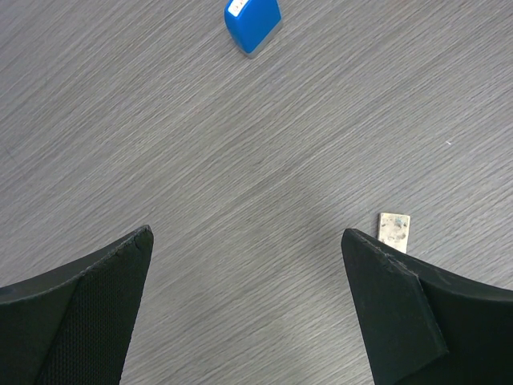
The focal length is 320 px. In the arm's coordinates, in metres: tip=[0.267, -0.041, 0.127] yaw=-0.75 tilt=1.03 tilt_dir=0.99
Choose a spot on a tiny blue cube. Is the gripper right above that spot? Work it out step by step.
Tiny blue cube: at (253, 20)
Spot straight below the gripper: (288, 234)
Gap right in the picture ≈ -0.019 m
Gap up in the picture ≈ 0.167 m
Picture right, in the arm's axes = (cos(yaw), sin(yaw)) = (cos(-0.75), sin(-0.75)) = (0.732, -0.682)
Picture up, in the arm's axes = (-sin(yaw), cos(yaw)) = (0.682, 0.732)
Move = gap right × picture right + gap up × picture up = -0.019 × (0.732, -0.682) + 0.167 × (0.682, 0.732) = (0.100, 0.135) m
New position = tip + move = (0.267, -0.041) + (0.100, 0.135) = (0.367, 0.094) m
Length of the move = √(0.100² + 0.135²) = 0.168 m
Lined up (within 0.02 m)? 0.168 ≥ 0.02, so no
